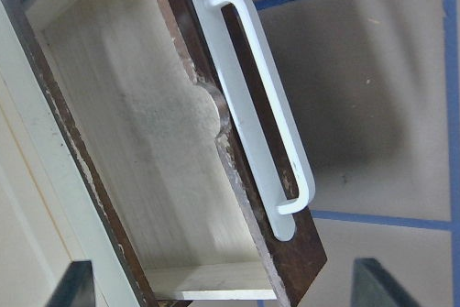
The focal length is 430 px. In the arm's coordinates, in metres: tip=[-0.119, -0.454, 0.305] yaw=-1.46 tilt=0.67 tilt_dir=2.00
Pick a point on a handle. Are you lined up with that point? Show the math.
Handle: at (207, 3)
Going straight down, the gripper lands at: (416, 92)
Gap right in the picture ≈ -0.111 m
Gap up in the picture ≈ 0.081 m
Picture right, in the arm's axes = (cos(yaw), sin(yaw)) = (cos(-1.46), sin(-1.46)) = (0.111, -0.994)
Picture up, in the arm's axes = (-sin(yaw), cos(yaw)) = (0.994, 0.111)
Move = gap right * picture right + gap up * picture up = -0.111 * (0.111, -0.994) + 0.081 * (0.994, 0.111) = (0.068, 0.119) m
Goal = tip + move = (-0.119, -0.454) + (0.068, 0.119) = (-0.051, -0.335) m
Distance to move = sqrt(0.068^2 + 0.119^2) = 0.137 m
Lined up (within 0.02 m)? 0.137 >= 0.02, so no
